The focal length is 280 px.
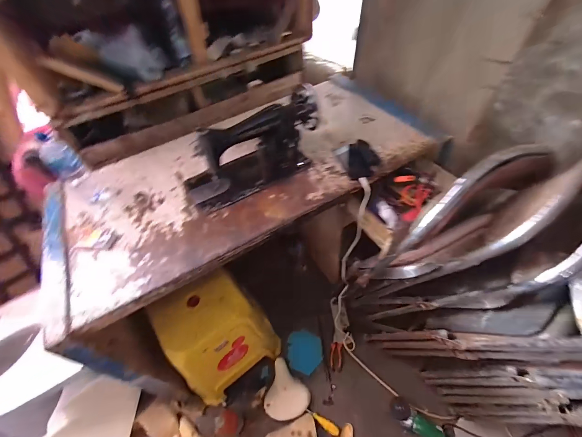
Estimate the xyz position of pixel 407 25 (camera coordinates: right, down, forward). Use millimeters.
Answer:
(428, -708, 1020)

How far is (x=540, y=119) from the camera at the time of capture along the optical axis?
29.26 inches

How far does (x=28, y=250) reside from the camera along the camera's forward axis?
115.0 centimetres

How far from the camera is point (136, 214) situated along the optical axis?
2.614ft

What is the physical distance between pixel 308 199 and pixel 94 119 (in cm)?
79.3

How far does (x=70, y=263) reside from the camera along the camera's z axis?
2.296 feet

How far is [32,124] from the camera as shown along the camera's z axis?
4.205ft

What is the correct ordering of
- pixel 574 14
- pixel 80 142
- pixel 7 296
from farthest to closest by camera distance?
pixel 7 296, pixel 80 142, pixel 574 14

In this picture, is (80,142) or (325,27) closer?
(80,142)

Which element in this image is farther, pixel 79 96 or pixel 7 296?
pixel 7 296

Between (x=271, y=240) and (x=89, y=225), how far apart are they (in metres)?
0.86

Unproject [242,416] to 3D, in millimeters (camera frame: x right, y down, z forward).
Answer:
(-180, 737, 1033)

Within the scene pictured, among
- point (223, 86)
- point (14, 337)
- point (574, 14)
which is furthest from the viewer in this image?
point (223, 86)

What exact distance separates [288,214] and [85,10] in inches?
34.67

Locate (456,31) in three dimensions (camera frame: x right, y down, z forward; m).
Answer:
(0.541, -0.609, 0.904)

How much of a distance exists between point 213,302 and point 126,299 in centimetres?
27.2

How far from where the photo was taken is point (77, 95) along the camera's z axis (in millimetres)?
894

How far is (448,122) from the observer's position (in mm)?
1023

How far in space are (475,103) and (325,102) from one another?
21.21 inches

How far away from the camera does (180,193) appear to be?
2.749 feet

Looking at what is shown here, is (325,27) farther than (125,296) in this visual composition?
Yes

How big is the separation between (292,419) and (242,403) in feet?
0.65

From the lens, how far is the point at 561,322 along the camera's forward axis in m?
0.57
